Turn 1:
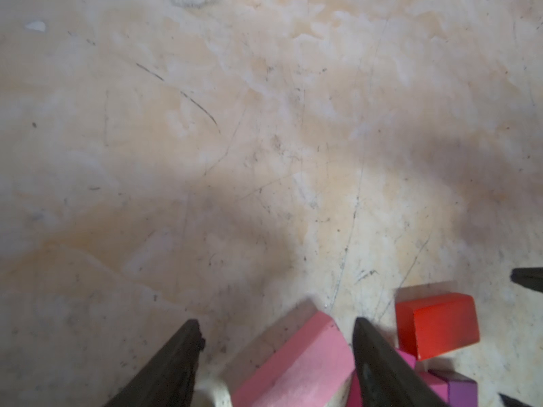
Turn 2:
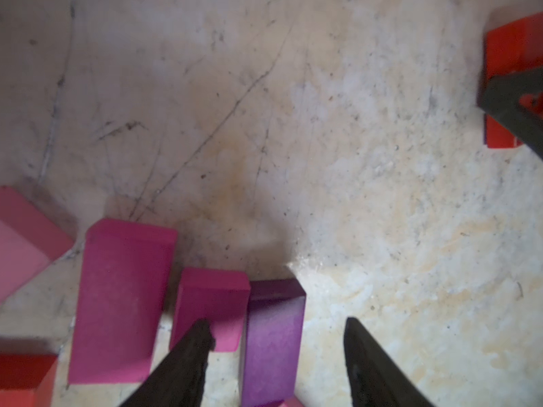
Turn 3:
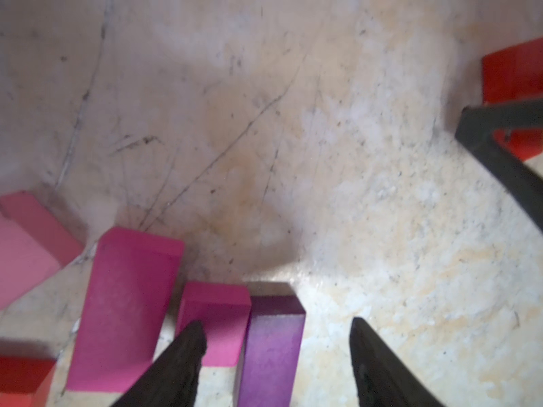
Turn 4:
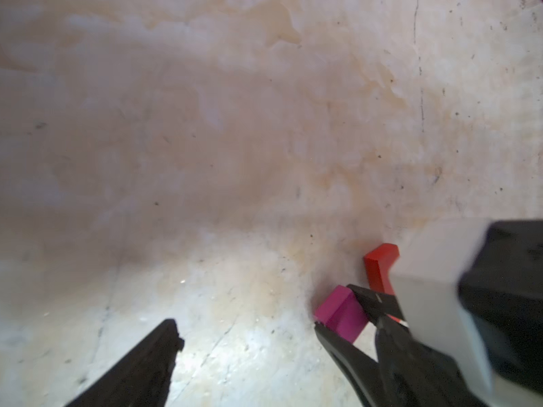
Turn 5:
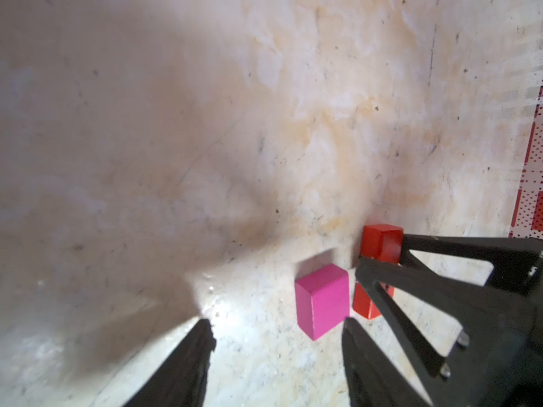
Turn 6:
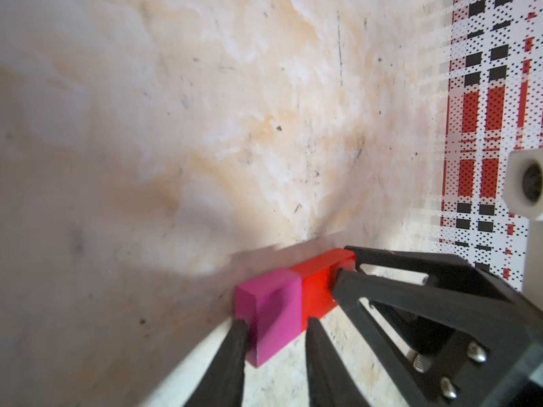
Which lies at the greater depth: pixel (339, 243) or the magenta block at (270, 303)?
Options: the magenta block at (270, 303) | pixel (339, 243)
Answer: pixel (339, 243)
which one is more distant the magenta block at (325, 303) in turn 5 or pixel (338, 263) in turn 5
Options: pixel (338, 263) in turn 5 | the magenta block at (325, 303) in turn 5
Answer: pixel (338, 263) in turn 5
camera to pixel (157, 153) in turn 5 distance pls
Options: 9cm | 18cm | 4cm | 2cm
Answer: 9cm
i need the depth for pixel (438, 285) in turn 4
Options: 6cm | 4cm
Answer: 6cm
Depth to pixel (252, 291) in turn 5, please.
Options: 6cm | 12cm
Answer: 12cm
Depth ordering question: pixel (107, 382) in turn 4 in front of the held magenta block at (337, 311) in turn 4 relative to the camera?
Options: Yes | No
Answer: Yes
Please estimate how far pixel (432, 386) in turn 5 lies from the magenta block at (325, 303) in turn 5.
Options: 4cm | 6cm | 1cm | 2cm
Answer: 6cm
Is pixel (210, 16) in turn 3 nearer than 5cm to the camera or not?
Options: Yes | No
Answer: No
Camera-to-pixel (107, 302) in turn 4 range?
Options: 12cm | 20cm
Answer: 12cm
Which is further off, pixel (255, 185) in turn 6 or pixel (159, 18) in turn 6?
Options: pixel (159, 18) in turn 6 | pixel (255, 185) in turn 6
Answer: pixel (255, 185) in turn 6
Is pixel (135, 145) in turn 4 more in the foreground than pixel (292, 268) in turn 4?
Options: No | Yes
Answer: Yes
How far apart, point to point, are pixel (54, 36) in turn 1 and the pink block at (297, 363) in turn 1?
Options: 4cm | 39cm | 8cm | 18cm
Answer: 18cm
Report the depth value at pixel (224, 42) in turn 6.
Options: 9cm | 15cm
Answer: 9cm
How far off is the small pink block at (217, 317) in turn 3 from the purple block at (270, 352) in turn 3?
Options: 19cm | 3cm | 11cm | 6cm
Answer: 3cm
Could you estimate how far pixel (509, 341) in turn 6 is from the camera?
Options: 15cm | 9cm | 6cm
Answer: 9cm
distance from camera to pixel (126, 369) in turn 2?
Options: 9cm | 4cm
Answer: 9cm
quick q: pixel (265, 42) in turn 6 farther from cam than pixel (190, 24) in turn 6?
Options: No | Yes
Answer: Yes
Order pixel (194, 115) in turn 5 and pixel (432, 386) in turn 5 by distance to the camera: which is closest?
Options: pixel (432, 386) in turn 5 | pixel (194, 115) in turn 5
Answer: pixel (194, 115) in turn 5
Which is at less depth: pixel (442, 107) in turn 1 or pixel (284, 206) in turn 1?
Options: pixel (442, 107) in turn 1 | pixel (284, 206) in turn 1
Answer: pixel (284, 206) in turn 1
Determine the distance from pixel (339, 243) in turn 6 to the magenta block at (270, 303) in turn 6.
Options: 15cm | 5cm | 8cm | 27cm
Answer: 8cm
